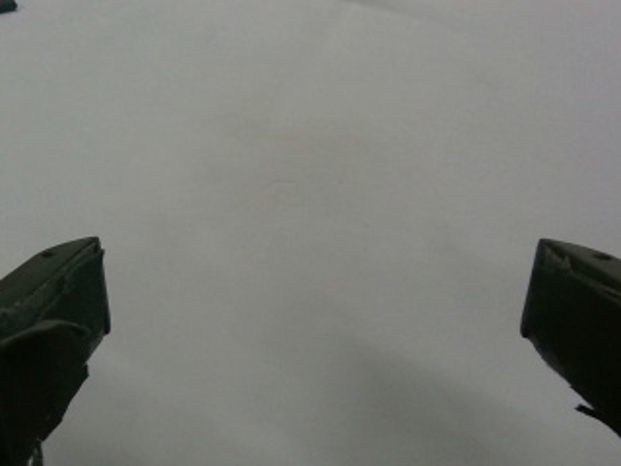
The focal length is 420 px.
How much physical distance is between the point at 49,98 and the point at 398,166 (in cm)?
16.6

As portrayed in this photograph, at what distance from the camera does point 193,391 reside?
136mm

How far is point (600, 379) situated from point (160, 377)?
0.119 metres

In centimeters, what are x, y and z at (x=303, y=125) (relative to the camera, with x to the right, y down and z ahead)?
(-0.3, -4.8, 18.9)

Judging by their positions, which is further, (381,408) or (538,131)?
(538,131)

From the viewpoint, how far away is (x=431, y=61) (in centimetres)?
21.1

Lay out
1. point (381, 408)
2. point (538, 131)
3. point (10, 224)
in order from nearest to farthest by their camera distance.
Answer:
point (381, 408) → point (10, 224) → point (538, 131)

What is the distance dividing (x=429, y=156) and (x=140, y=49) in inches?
5.97

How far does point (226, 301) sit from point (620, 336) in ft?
0.371

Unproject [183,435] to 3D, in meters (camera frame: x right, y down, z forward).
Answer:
(-0.040, 0.064, 0.130)

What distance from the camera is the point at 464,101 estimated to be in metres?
0.199

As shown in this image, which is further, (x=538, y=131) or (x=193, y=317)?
(x=538, y=131)

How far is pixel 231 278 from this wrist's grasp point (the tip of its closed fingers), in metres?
0.051

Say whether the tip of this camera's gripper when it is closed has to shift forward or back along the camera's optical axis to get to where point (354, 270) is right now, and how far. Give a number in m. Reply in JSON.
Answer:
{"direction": "forward", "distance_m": 0.046}

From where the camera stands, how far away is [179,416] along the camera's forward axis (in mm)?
133

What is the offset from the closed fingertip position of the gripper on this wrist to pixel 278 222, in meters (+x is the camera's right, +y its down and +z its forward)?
(-0.012, -0.011, 0.053)

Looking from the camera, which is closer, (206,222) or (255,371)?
(255,371)

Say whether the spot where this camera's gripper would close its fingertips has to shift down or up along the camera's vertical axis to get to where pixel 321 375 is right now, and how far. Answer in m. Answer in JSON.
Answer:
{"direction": "down", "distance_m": 0.041}

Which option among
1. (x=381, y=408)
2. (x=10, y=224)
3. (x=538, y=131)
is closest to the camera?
(x=381, y=408)

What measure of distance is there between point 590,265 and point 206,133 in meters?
0.152

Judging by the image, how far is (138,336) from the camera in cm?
14.3

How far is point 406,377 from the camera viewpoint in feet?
0.470

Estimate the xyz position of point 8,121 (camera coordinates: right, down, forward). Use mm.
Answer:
(-140, -52, 183)

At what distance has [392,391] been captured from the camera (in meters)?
0.141

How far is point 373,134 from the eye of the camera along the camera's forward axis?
0.188m

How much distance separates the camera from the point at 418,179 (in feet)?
0.586

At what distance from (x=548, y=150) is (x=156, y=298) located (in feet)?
0.565
